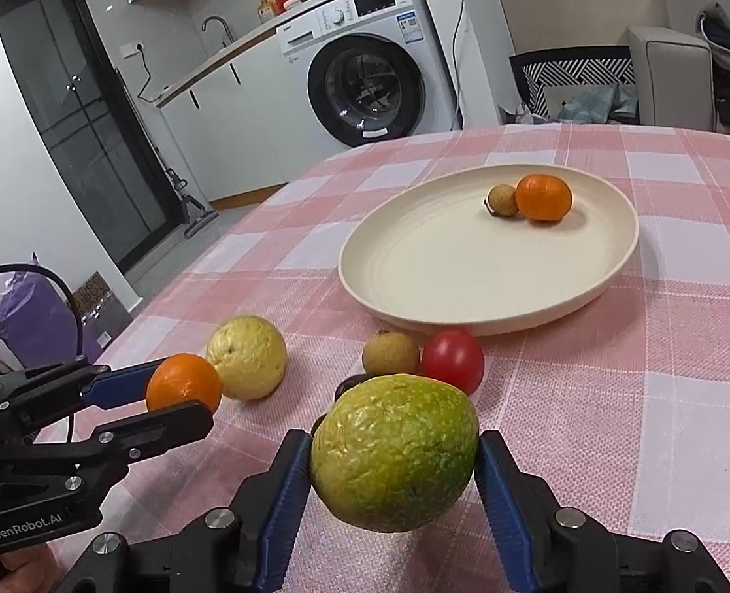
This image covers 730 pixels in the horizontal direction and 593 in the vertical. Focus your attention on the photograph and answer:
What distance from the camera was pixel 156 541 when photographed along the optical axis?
69mm

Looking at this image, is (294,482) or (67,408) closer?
(294,482)

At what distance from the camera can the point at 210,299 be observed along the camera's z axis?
0.366 meters

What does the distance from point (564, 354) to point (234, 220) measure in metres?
2.271

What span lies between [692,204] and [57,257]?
70.55 inches

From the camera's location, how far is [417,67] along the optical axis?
1202 mm

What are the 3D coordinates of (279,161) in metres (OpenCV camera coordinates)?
(-0.438, -0.693, 1.928)

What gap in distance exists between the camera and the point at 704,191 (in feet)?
0.772

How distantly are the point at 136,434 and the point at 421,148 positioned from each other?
479 mm

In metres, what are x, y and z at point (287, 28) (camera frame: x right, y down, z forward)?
(-0.322, -1.078, 1.317)

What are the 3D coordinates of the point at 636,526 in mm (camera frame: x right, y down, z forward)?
(95, 78, 99)

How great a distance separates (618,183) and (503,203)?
0.387 feet

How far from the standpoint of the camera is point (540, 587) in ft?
0.173

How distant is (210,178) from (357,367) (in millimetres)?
2434

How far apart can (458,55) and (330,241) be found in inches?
45.90

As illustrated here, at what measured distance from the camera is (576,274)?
0.210 meters

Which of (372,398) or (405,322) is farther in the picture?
(405,322)

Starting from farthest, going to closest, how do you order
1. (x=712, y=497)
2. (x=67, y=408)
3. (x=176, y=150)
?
(x=176, y=150)
(x=67, y=408)
(x=712, y=497)

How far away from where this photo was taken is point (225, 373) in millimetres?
206

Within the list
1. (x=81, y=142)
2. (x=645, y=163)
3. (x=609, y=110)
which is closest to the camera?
(x=645, y=163)

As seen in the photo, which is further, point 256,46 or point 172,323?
point 256,46

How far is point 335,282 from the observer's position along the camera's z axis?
0.997 feet

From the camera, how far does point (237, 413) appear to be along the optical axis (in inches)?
8.83
